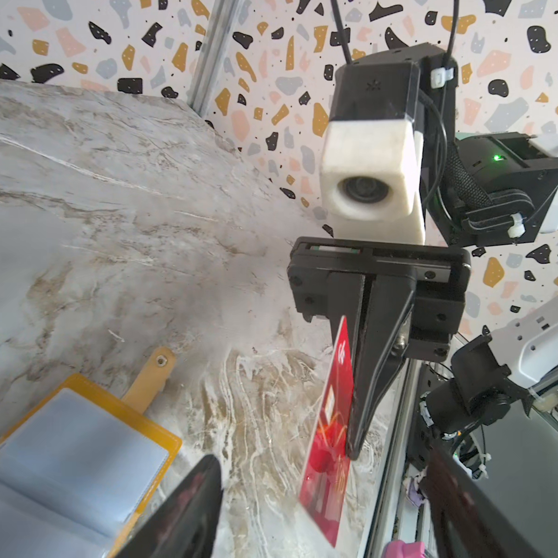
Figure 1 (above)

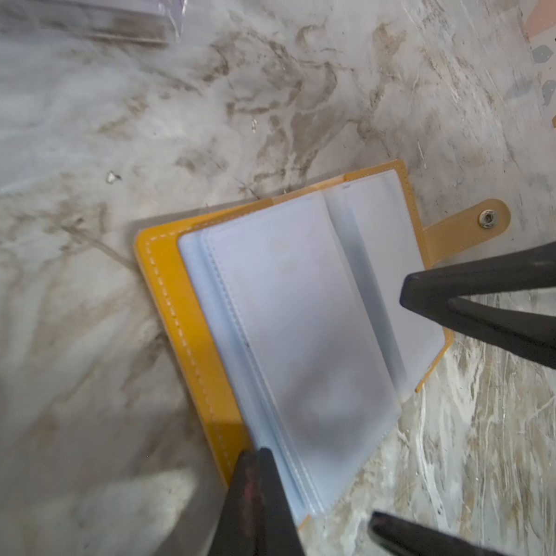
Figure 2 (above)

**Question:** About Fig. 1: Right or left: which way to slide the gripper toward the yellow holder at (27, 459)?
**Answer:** With the gripper as reference, the yellow holder at (27, 459) sits to the left.

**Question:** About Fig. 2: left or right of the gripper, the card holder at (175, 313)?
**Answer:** Relative to my fingers, the card holder at (175, 313) is on my left.

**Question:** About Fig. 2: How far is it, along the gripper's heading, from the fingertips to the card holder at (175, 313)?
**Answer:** Only counting the approach direction, the card holder at (175, 313) is forward of the fingertip plane by 1.7 cm.

